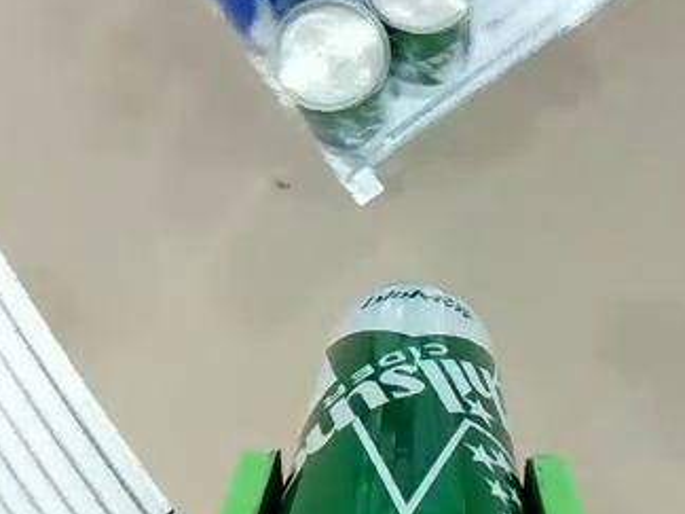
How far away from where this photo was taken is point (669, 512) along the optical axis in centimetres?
44.9

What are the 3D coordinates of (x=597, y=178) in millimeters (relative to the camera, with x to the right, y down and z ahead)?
(158, -49, 454)

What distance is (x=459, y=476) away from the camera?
115 millimetres

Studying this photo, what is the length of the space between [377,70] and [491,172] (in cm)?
15.8

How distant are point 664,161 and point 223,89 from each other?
11.22 inches

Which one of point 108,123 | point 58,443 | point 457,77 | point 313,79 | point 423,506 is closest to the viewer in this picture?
point 423,506

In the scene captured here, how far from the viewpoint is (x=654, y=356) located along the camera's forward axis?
0.451m

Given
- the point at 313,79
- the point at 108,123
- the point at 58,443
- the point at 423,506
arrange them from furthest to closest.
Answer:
1. the point at 58,443
2. the point at 108,123
3. the point at 313,79
4. the point at 423,506

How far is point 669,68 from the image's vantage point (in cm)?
45.0

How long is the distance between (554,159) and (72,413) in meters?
0.449

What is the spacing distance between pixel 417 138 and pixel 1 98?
0.290 m

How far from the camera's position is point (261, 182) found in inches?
18.69

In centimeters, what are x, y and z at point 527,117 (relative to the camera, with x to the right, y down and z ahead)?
(11.4, -8.7, 45.8)

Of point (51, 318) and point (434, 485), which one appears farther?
point (51, 318)

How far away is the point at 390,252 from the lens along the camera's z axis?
18.38 inches

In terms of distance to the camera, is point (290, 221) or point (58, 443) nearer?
point (290, 221)

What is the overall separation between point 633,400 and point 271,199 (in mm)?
261

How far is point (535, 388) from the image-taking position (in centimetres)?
45.8

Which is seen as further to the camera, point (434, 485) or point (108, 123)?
point (108, 123)

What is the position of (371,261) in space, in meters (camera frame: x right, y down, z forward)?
(0.017, 0.003, 0.468)

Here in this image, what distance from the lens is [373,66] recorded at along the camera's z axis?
326 millimetres

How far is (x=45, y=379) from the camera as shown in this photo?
0.629m

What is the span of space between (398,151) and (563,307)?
0.141 meters
